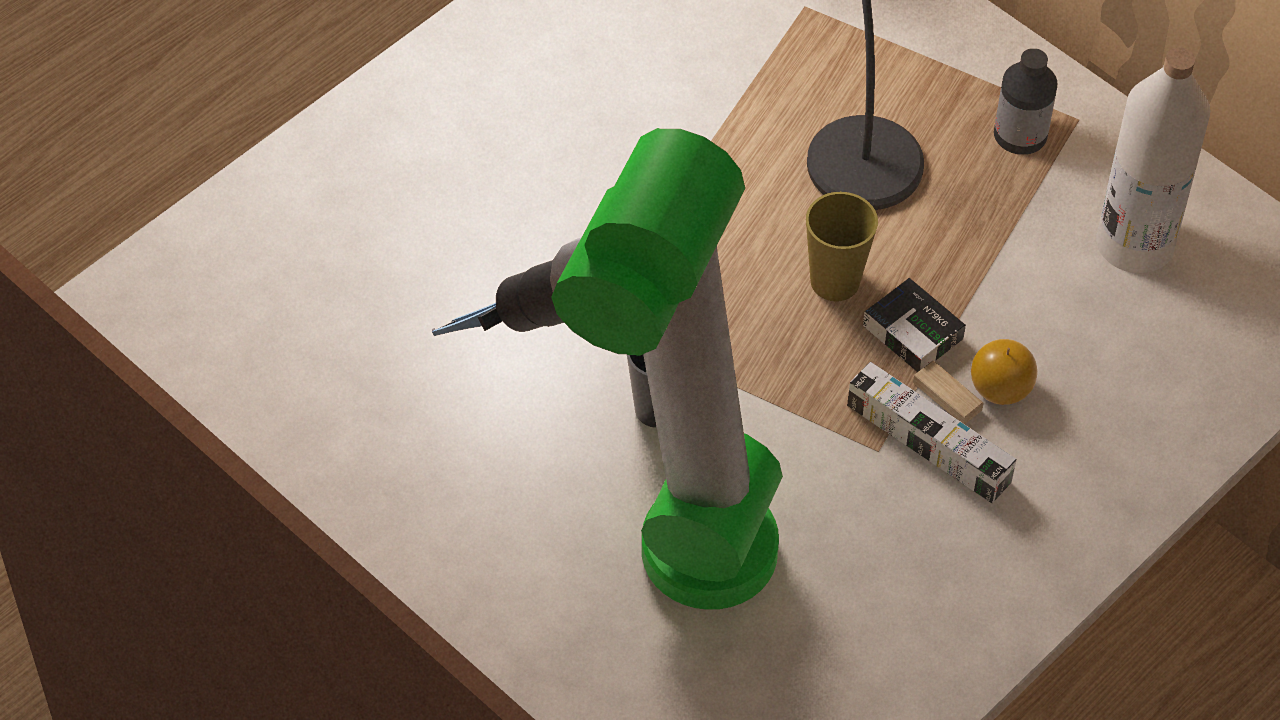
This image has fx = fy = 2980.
**Taking depth into account, what's the distance between the block at (948, 392) and the box at (914, 325)?**
0.09 m

**How far is the bottle at (1154, 167) from the cup at (839, 243)?**
approx 0.36 m

**What is the distance between the camera and the cup at (839, 243)?**
Roughly 3.28 m.

**For this image, determine the depth of the spot at pixel (176, 82).**
Roughly 4.52 m from the viewpoint.

**how far apart the spot at pixel (662, 303) and the spot at pixel (676, 518)**
0.36 m or so.

**how far the spot at pixel (1028, 381) from the spot at pixel (1000, 459)**
Estimated: 0.11 m.

